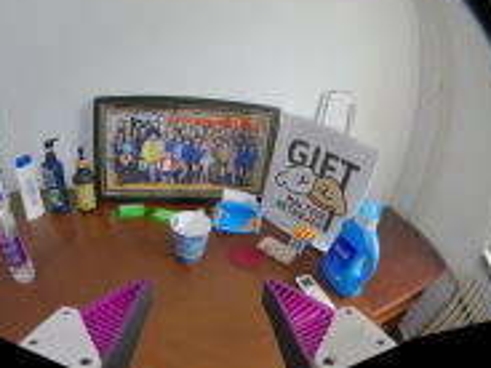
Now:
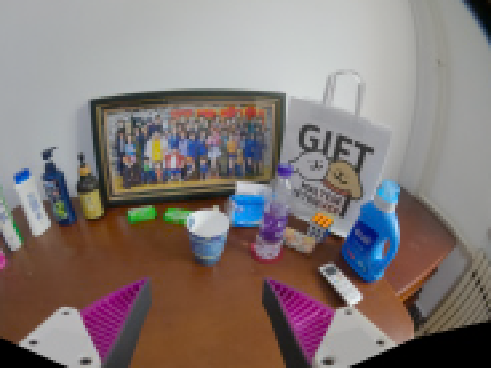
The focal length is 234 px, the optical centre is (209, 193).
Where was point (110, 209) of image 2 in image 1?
[103, 203]
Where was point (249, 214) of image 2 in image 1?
[234, 221]
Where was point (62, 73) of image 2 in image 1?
[71, 68]
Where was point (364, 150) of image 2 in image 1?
[350, 168]
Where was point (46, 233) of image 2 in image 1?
[40, 218]
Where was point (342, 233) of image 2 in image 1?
[323, 247]
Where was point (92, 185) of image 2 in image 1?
[87, 178]
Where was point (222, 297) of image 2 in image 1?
[198, 295]
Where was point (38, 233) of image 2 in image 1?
[32, 218]
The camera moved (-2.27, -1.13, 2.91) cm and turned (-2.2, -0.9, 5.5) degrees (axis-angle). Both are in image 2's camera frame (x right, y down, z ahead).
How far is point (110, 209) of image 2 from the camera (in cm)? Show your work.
Match in image 1: (103, 203)
Lens distortion: too large to triangulate
Estimated depth ≈ 69.9 cm
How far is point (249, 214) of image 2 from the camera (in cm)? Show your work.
Match in image 1: (234, 221)
Lens distortion: small
Without the rotation = (234, 221) rotated by (2.2, 0.9, -5.5) degrees = (240, 209)
Disparity in x = 240 − 249 = -9 px, too small to triangulate
Estimated depth ≈ 64.8 cm
